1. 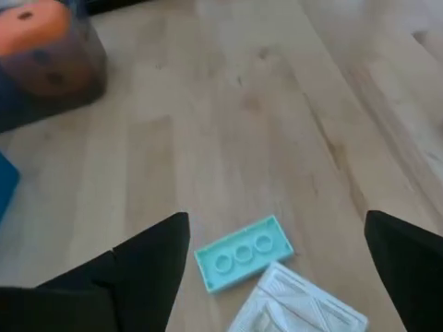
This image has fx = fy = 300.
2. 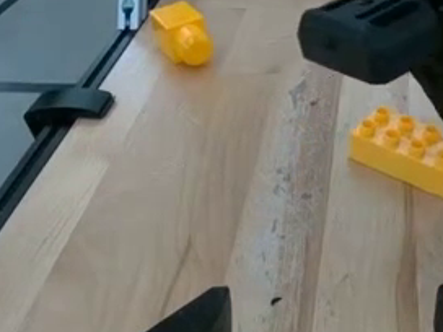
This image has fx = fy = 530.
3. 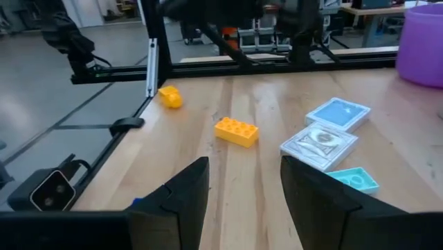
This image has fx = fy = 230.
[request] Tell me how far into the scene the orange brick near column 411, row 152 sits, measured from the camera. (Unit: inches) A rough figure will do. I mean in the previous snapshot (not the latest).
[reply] 11
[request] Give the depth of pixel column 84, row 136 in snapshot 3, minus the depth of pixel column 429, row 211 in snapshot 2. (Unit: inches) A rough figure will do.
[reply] 61
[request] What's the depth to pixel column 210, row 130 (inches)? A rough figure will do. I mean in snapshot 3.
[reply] 15
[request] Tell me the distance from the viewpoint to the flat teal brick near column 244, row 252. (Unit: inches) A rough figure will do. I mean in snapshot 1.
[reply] 8
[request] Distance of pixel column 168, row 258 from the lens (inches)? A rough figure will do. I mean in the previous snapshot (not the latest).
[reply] 11
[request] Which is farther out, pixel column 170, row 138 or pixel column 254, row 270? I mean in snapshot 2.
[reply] pixel column 170, row 138
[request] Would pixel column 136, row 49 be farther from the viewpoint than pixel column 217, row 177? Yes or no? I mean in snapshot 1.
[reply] yes
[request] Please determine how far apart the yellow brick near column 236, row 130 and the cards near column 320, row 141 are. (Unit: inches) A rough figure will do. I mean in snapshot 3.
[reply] 5
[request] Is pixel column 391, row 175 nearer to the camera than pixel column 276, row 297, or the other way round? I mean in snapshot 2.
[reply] pixel column 276, row 297
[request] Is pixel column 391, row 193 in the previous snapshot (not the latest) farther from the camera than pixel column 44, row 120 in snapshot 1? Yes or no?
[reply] no
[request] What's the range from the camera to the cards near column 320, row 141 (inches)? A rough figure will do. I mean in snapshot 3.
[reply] 12
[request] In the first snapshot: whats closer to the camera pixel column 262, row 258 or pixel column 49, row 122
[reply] pixel column 262, row 258
